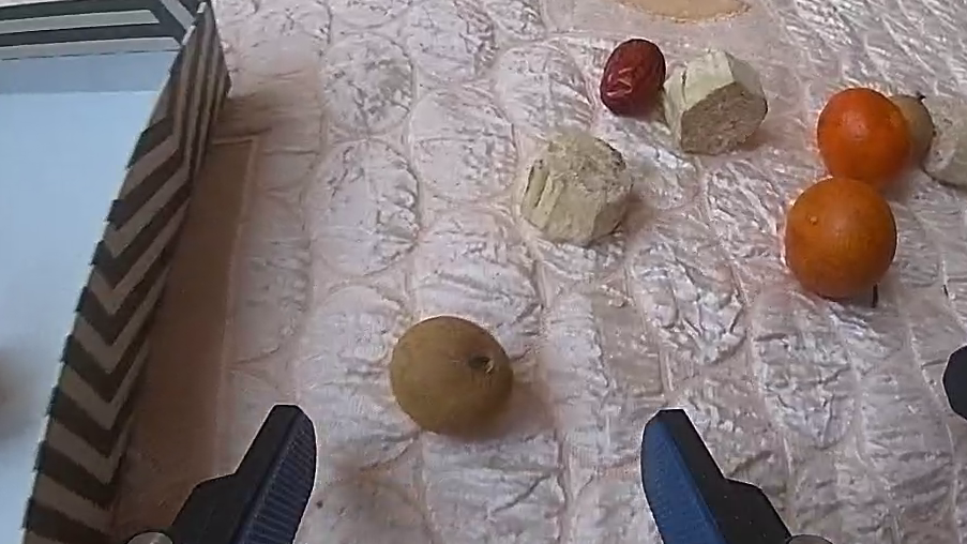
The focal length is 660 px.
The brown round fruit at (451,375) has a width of 24mm.
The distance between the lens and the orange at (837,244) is 151mm.
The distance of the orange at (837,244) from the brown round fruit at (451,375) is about 104mm.
